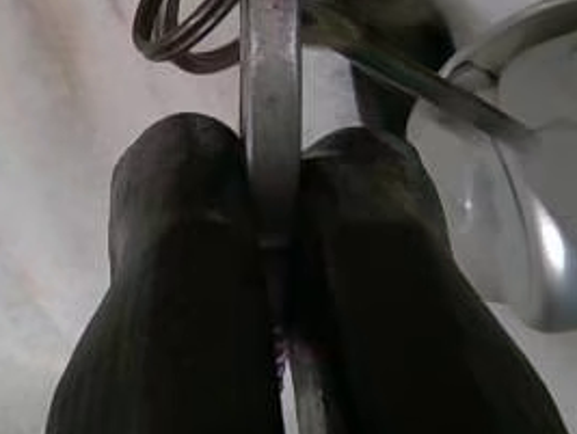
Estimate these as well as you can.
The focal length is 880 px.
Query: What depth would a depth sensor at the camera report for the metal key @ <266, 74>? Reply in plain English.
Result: It's 8.4 centimetres away.
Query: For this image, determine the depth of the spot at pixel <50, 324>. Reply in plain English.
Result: Somewhere near 70.6 centimetres.
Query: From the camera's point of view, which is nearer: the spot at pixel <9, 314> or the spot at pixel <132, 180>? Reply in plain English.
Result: The spot at pixel <132, 180> is in front.
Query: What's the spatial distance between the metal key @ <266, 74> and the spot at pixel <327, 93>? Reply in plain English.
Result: 55.3 centimetres
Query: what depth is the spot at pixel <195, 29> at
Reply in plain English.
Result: I'd estimate 8.7 centimetres.
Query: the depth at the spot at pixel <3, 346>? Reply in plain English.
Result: Approximately 71.7 centimetres.
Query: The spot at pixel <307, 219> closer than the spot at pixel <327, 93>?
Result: yep
